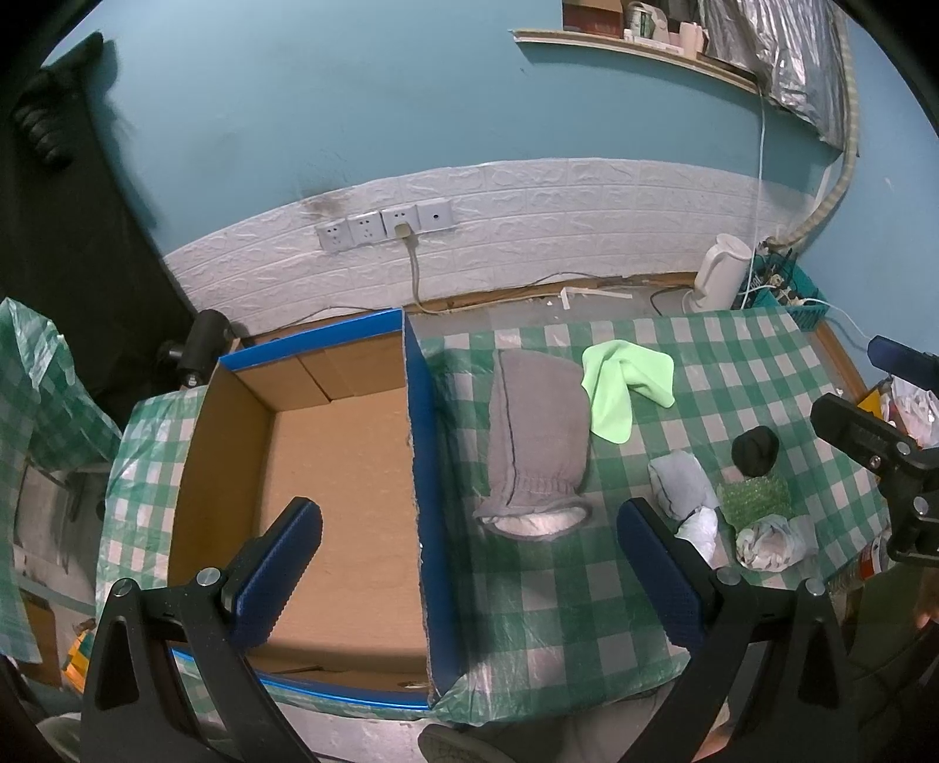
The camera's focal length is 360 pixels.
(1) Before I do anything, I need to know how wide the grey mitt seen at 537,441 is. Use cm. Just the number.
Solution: 8.7
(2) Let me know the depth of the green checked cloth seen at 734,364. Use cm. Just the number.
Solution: 39.1
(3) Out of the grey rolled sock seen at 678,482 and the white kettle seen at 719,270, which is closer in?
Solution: grey rolled sock
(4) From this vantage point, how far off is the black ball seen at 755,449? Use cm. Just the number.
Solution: 28.4
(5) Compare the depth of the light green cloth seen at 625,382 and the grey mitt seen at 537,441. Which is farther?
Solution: light green cloth
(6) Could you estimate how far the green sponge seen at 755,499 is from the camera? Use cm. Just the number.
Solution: 28.2
